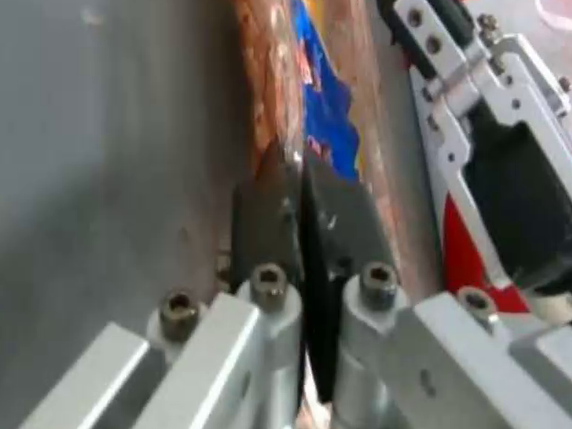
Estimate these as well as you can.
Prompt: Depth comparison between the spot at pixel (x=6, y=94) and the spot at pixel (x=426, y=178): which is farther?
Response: spot at pixel (x=426, y=178)

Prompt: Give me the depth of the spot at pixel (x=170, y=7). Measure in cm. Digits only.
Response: 14.4

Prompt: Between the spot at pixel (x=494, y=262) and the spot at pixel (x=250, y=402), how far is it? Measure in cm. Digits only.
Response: 12.2

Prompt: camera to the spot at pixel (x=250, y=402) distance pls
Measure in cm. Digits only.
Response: 8.8

